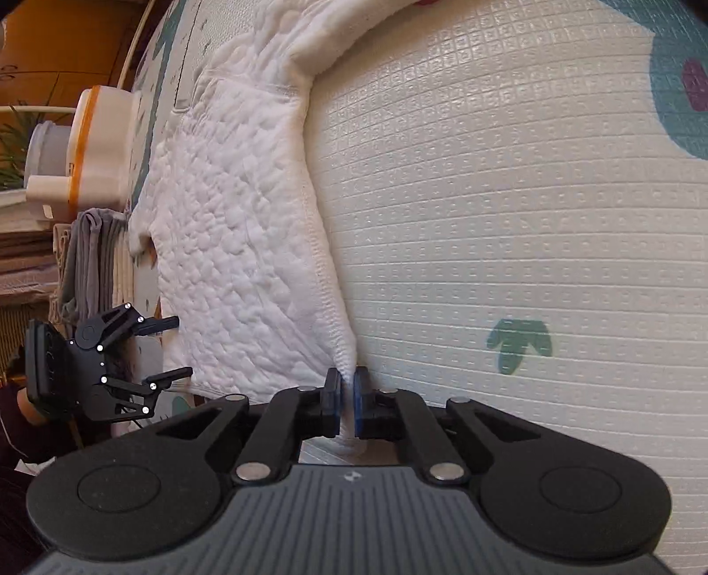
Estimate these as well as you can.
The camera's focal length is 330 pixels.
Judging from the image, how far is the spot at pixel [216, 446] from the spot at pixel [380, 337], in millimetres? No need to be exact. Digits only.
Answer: 89
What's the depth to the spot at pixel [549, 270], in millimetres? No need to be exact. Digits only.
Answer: 90
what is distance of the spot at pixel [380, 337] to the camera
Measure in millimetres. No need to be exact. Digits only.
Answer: 140
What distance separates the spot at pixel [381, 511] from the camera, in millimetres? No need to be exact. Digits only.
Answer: 46
